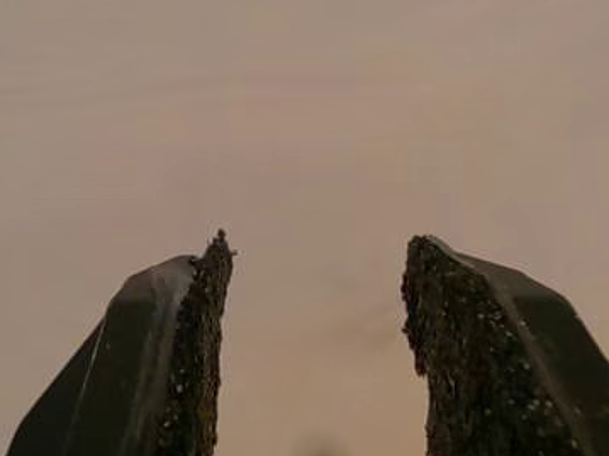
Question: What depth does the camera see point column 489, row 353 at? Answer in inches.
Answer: 3.0 in.

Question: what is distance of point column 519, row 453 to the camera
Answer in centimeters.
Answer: 6.8 cm.

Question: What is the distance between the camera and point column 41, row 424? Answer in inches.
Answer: 2.5 in.

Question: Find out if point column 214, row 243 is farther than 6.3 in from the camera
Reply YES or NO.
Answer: NO.

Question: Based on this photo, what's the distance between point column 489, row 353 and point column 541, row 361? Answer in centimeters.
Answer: 0.8 cm.

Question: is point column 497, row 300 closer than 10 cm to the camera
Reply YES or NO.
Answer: YES.

